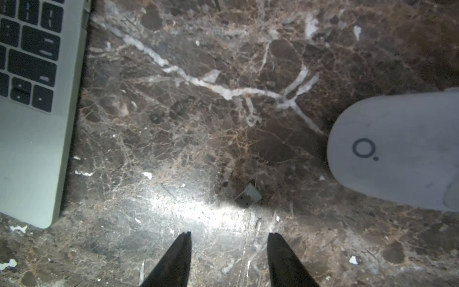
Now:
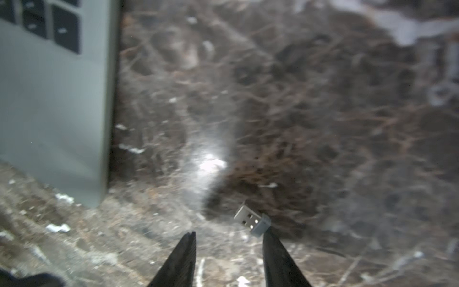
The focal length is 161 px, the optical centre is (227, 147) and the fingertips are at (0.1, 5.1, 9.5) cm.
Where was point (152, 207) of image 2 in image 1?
[99, 221]
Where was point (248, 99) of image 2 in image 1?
[159, 131]
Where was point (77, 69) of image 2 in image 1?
[46, 123]
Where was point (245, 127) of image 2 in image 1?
[160, 148]
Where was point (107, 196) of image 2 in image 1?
[60, 218]
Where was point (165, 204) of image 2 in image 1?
[109, 215]
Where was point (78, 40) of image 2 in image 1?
[50, 104]
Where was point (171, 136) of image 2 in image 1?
[113, 160]
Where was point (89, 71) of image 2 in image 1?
[55, 122]
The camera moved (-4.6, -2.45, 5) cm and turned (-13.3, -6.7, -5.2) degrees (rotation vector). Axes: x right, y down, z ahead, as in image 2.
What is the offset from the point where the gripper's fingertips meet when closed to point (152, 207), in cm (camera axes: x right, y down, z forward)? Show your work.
Match in image 1: (99, 221)
Lens distortion: small
Without the rotation = (99, 221) rotated by (13.3, 6.7, 5.2) degrees = (130, 166)
Parallax in y = 166 - 207 = -41 px
Pixels from centre = 166 - 147 = 19 px
Depth = (focal length * move down - pixels from centre * move ahead) / parallax = (161 * (-2.45) - 19 * 5) / (-41) = (-394.45 - 95) / (-41) = -489.45 / (-41) = 11.9 cm
Right of the camera ≈ -5.5 cm
Down from the camera ≈ 4.2 cm
From the fingertips = (right, down, depth) - fingertips = (-5.5, 4.2, 11.9) - (0.1, 5.1, 9.5) = (-5.6, -0.9, 2.4) cm
Would closing now pinch that exact spot? no
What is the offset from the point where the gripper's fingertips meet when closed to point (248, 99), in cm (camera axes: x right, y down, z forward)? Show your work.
Match in image 1: (159, 131)
Lens distortion: small
Without the rotation = (159, 131) rotated by (13.3, 6.7, 5.2) degrees = (181, 88)
Parallax in x = 181 - 248 = -67 px
Pixels from centre = 181 - 227 = -46 px
Depth = (focal length * move right - pixels from centre * move ahead) / parallax = (161 * (-4.6) - (-46) * 5) / (-67) = (-740.6 - (-230)) / (-67) = -510.6 / (-67) = 7.6 cm
Right of the camera ≈ 1.0 cm
Down from the camera ≈ -2.1 cm
From the fingertips = (right, down, depth) - fingertips = (1.0, -2.1, 7.6) - (0.1, 5.1, 9.5) = (0.9, -7.2, -1.9) cm
Would closing now pinch that exact spot? no
